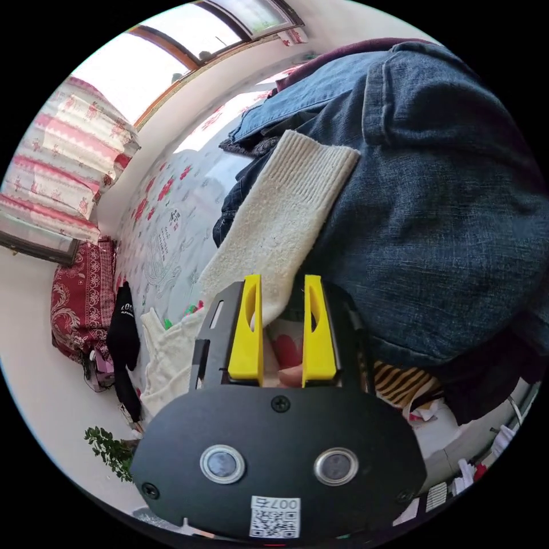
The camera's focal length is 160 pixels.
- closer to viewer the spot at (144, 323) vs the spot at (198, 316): The spot at (198, 316).
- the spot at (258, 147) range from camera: 36 cm.
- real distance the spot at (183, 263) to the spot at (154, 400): 58 cm.
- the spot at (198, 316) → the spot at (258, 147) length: 50 cm.
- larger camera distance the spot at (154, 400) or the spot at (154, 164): The spot at (154, 164).
